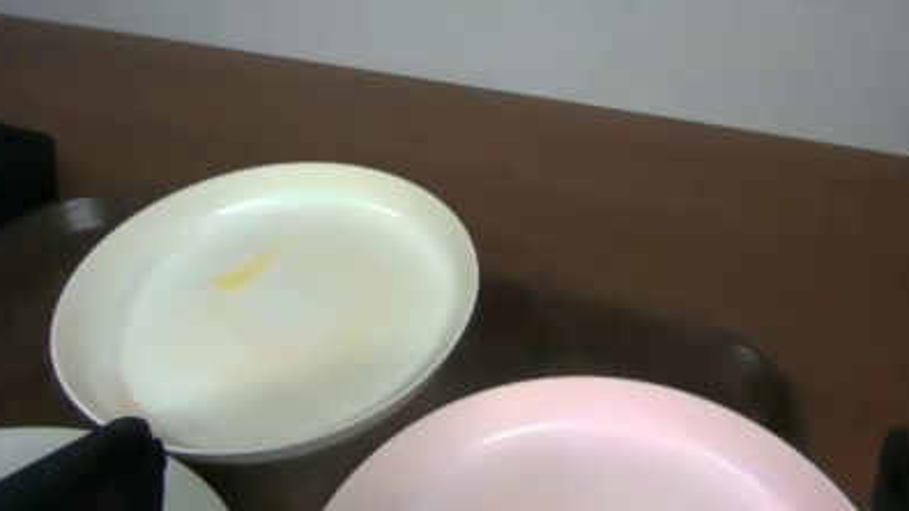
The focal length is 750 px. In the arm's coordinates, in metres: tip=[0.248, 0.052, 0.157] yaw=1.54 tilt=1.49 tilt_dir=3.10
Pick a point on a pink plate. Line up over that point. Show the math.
Pink plate: at (578, 489)
Spot straight below the gripper: below the image
Error right in the image ≈ 0.034 m
Error up in the image ≈ 0.128 m
Image right, in the arm's axes = (cos(yaw), sin(yaw)) = (cos(1.54), sin(1.54)) = (0.031, 1.000)
Image up, in the arm's axes = (-sin(yaw), cos(yaw)) = (-1.000, 0.031)
Move = error right × image right + error up × image up = 0.034 × (0.031, 1.000) + 0.128 × (-1.000, 0.031) = (-0.127, 0.038) m
Target = tip + move = (0.248, 0.052) + (-0.127, 0.038) = (0.121, 0.090) m
Length of the move = √((-0.127)² + 0.038²) = 0.133 m
Lined up to begin with (within 0.02 m)? 0.133 ≥ 0.02, so no
